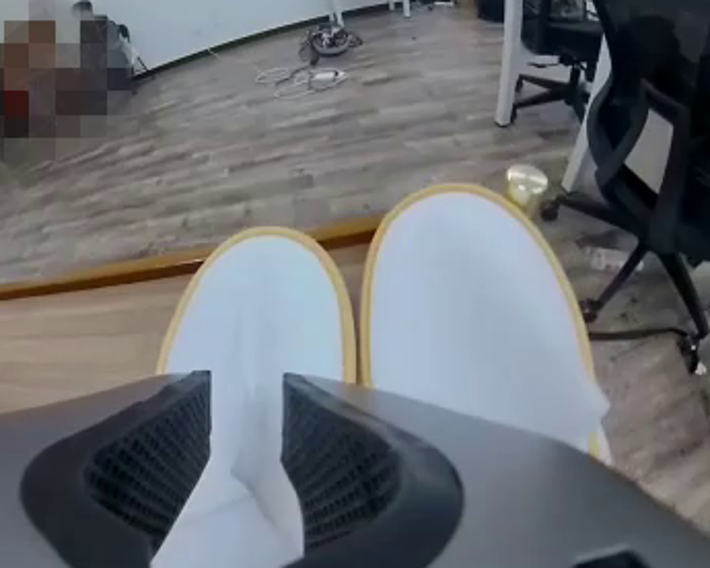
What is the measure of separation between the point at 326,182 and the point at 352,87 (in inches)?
37.74

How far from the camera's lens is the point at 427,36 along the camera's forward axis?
7.454ft

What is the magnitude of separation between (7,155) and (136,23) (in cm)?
255.3

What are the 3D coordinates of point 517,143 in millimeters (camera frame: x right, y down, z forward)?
(772, -595, 1350)

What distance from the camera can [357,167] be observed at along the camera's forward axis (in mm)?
1330

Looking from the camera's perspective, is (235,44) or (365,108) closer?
(365,108)

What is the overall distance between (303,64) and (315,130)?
1.124m

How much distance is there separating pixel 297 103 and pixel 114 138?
1580mm

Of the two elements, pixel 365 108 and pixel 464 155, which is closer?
pixel 464 155

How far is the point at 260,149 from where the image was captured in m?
1.477

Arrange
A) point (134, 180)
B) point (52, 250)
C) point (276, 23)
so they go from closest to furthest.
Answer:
point (52, 250), point (134, 180), point (276, 23)

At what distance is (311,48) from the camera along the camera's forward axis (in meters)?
2.335

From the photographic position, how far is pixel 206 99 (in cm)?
197.6

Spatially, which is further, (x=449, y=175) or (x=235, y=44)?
(x=235, y=44)

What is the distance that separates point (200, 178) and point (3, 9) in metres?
4.221

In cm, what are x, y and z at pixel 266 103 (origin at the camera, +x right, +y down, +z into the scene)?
(-52.9, -118.9, 178.5)

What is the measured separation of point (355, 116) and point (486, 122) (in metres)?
0.678

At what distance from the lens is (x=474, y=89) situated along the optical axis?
165.3 centimetres

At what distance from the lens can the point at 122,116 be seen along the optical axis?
2080 mm

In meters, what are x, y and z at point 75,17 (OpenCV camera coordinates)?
(-2.948, -3.010, 1.733)

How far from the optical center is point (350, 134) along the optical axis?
4.841 feet

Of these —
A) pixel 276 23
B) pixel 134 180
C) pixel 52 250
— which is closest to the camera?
pixel 52 250

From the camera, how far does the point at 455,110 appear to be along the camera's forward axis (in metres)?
1.537
